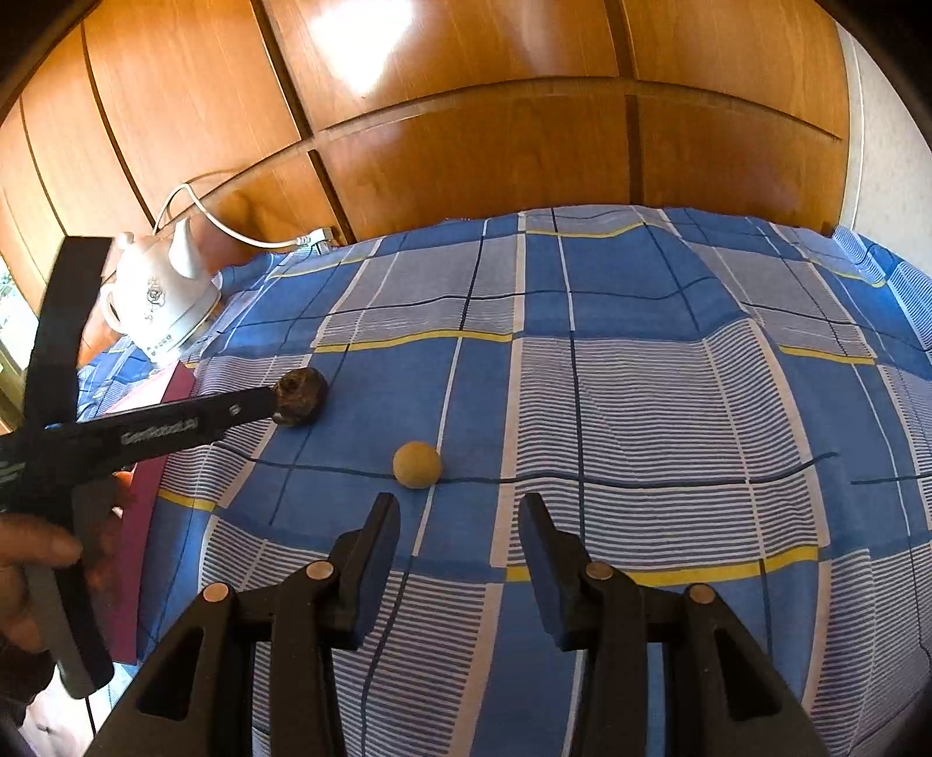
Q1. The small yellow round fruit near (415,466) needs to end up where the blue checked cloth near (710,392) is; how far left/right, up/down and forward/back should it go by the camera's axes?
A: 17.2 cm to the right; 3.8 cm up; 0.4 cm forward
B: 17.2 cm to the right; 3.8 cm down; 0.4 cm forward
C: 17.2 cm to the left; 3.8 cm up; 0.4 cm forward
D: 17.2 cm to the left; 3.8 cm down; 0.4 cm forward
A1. A

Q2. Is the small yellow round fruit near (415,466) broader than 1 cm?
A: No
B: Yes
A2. B

